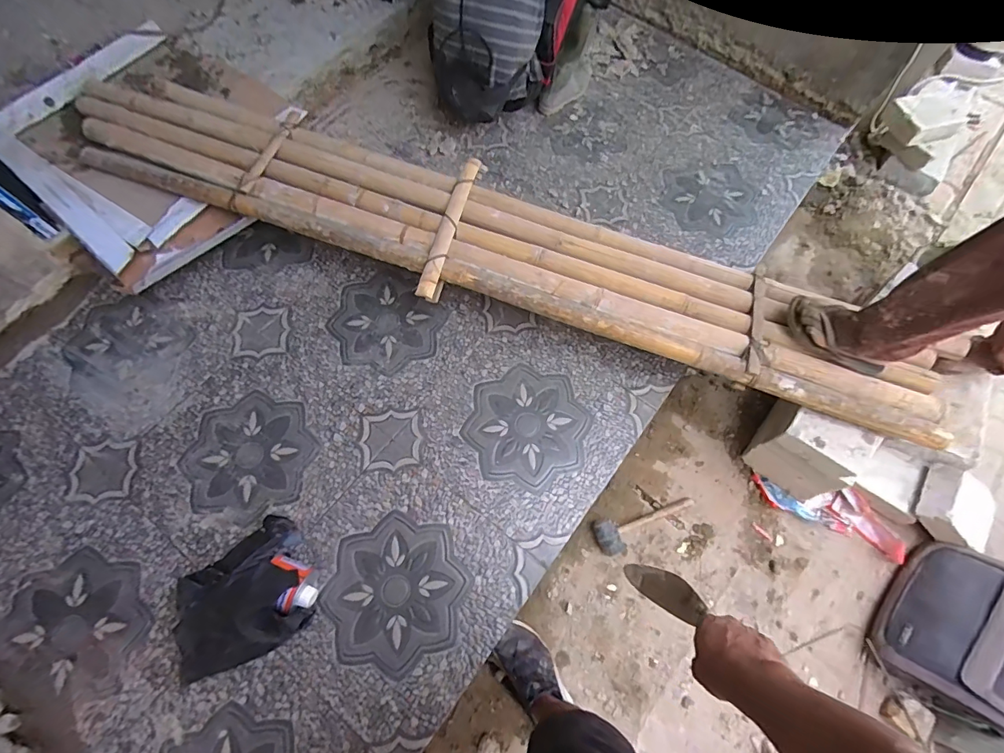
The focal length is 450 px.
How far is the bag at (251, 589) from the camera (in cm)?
98.8
